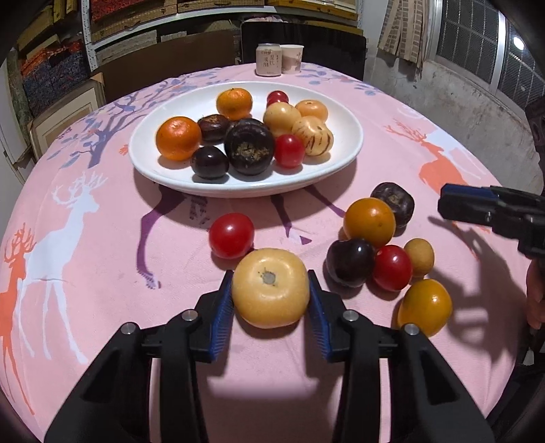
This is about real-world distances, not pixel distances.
**Question:** Report the point-to-point distance between the spot at pixel column 104, row 217 and the spot at pixel column 349, row 201. Round it. Say it as you would aloud.
**Answer:** twenty-three centimetres

**Question:** Checking: how far is the spot at pixel column 273, row 283 from the spot at pixel column 355, row 72? Round it. Say it as you would aloud.
**Answer:** one hundred eighty-four centimetres

**Question:** How far does the spot at pixel column 349, row 201 lie from the point of view of this shot? Round it. Say it as you would aloud.
**Answer:** seventeen centimetres

**Question:** Check whether the distance from the camera to the spot at pixel column 104, row 217 exceeds 9.9 centimetres. Return a boolean.
**Answer:** true

**Question:** Which has the lower depth value, the spot at pixel column 259, row 397 or the spot at pixel column 355, row 72?
**Answer:** the spot at pixel column 259, row 397

**Question:** How far is the spot at pixel column 292, row 403 away from the spot at pixel column 259, row 397? Round it. Say it as you would aloud.
**Answer:** two centimetres

